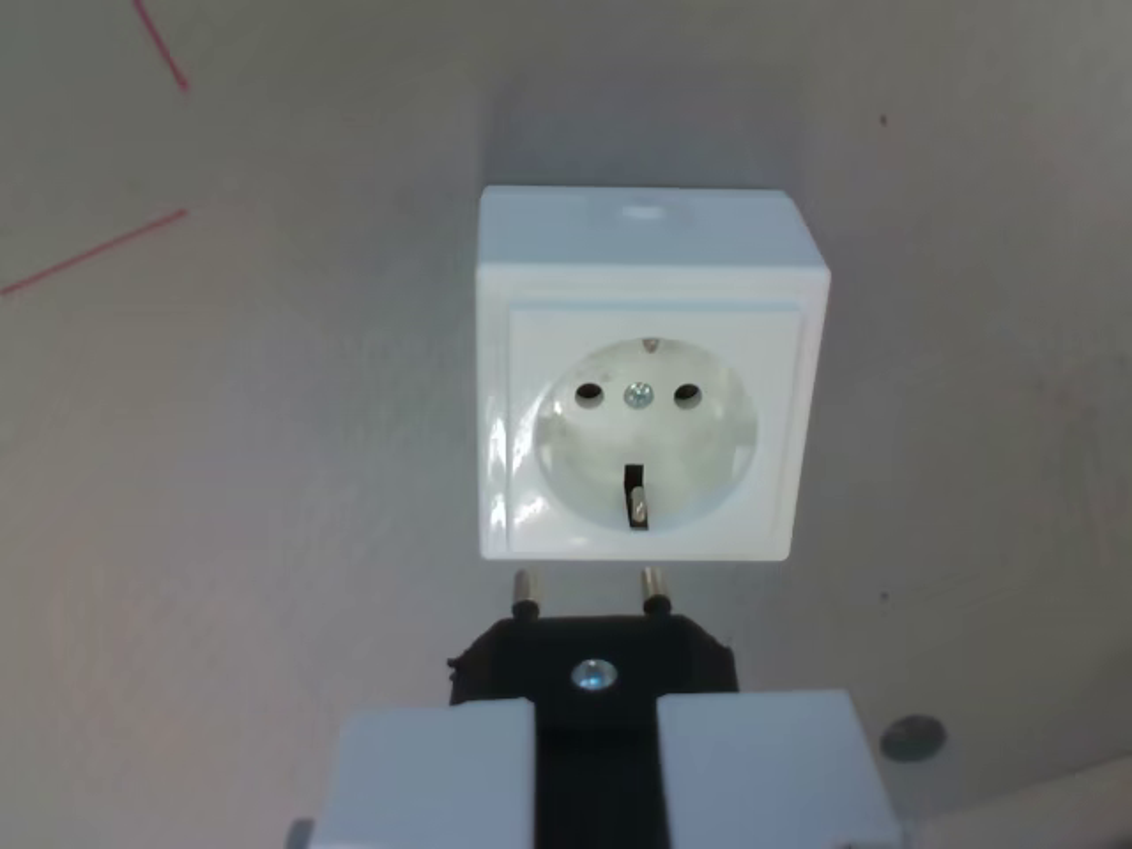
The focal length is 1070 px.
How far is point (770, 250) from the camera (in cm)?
18.9
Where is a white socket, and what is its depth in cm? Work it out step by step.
Position in the image: (650, 317)
Edge pixels: (479, 372), (813, 376)
Span in pixels = sqrt((813 - 479)^2 + (376 - 372)^2) = 334 px
Actual span: about 5.9 cm
Distance = focal length * actual span / span in pixels = 1070 * 5.9 / 334 = 18.9 cm
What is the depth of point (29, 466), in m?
0.25
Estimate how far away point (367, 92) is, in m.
0.21
